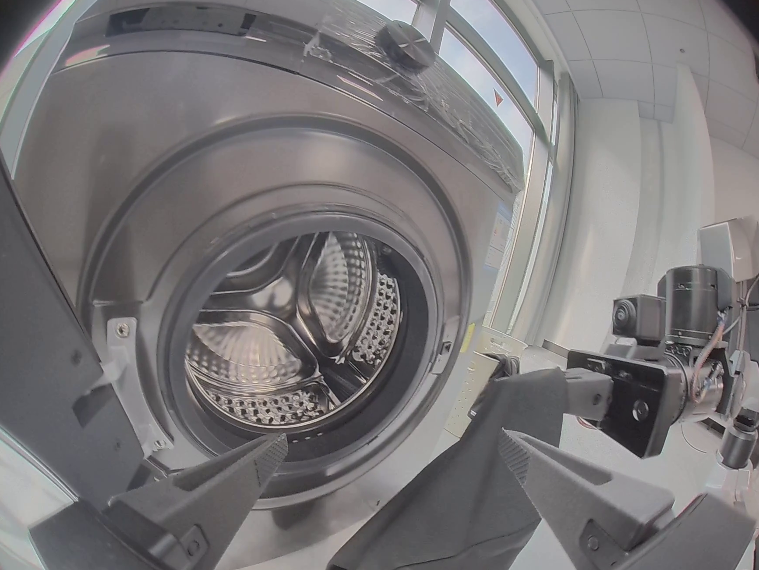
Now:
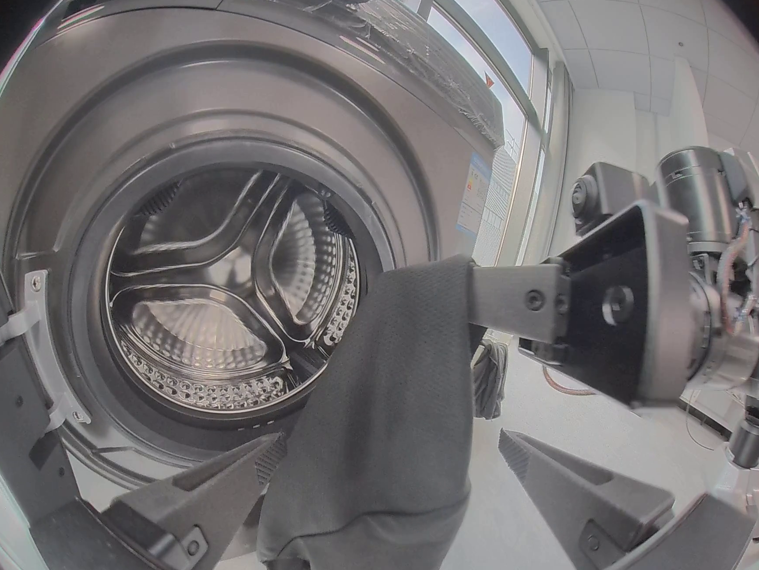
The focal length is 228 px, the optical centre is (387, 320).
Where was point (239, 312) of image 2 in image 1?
[279, 333]
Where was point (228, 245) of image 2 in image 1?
[272, 274]
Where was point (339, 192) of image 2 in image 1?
[400, 251]
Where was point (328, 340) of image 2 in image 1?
[358, 357]
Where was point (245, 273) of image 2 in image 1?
[284, 297]
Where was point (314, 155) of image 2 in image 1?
[385, 223]
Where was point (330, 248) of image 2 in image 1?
[359, 272]
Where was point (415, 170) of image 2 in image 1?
[456, 226]
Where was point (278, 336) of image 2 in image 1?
[313, 354]
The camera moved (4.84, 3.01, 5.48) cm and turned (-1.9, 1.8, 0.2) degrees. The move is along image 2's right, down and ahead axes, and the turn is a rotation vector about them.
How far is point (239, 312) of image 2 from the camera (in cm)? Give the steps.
Same point in image 1: (279, 333)
Lens distortion: too large to triangulate
Depth by eye ~ 42.3 cm
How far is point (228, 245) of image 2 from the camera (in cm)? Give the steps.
Same point in image 1: (272, 274)
Lens distortion: too large to triangulate
Depth by eye ~ 35.4 cm
